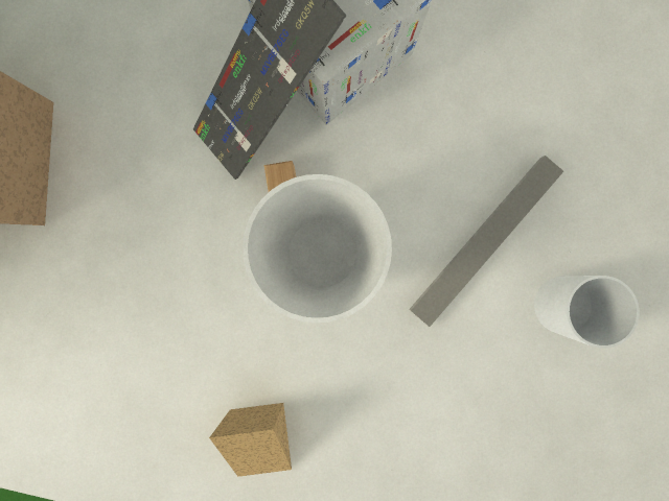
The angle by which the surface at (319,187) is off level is 83°.
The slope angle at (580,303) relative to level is 0°.
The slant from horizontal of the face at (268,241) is 83°.
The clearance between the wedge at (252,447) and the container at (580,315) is 0.223 meters.
